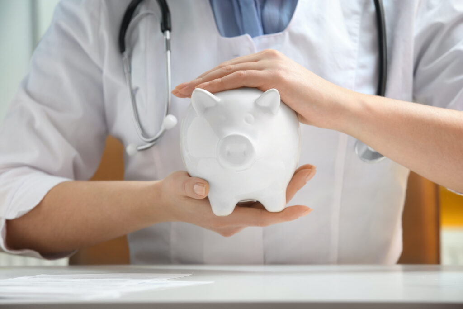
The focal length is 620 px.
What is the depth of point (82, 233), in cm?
87.8
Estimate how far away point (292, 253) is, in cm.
90.4
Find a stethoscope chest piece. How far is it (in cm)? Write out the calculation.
Pixel: (367, 153)
Opposite edges: (355, 145), (381, 160)
Span in pixels = sqrt((381 - 355)**2 + (160 - 145)**2) = 30 px
Real span ~ 4.2 cm
Distance from the camera = focal length * real span / span in pixels = 620 * 4.2 / 30 = 86.8 cm
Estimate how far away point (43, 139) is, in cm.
93.0
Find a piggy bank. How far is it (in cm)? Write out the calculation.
Pixel: (241, 146)
Opposite edges: (202, 89), (281, 209)
Span in pixels = sqrt((281 - 202)**2 + (209 - 89)**2) = 144 px
Real span ~ 15.5 cm
Distance from the camera = focal length * real span / span in pixels = 620 * 15.5 / 144 = 66.7 cm
